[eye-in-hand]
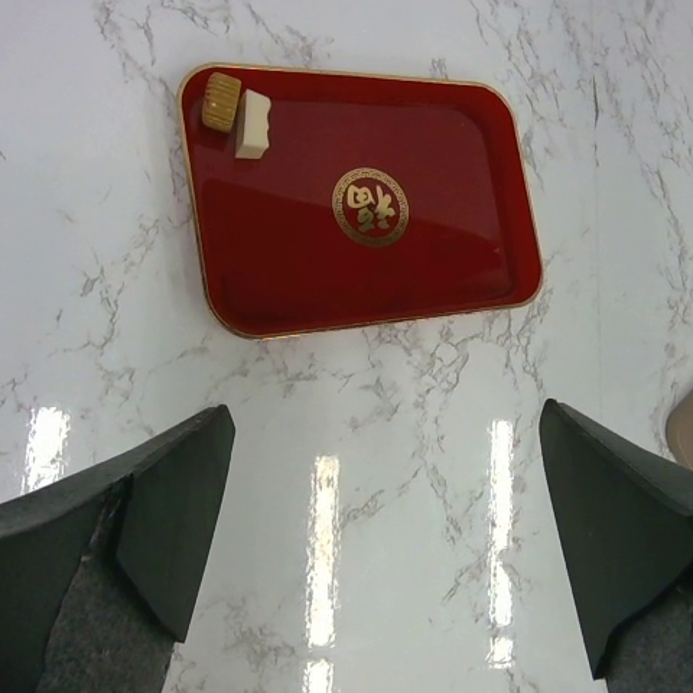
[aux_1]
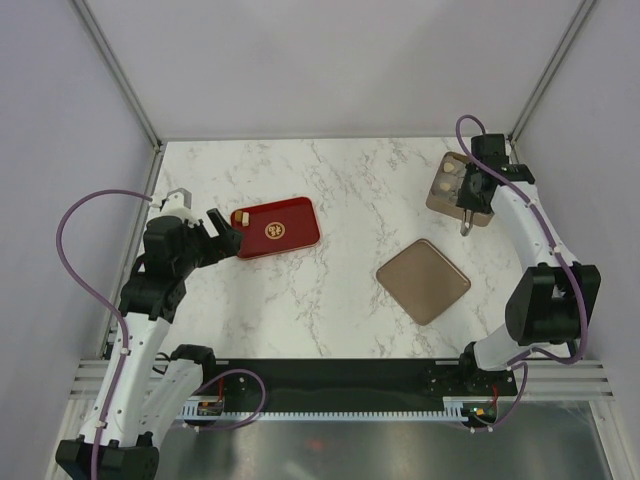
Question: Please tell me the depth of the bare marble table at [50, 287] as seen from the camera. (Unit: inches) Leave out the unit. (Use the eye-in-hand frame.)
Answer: 11.9

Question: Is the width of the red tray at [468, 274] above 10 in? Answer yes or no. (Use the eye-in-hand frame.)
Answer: No

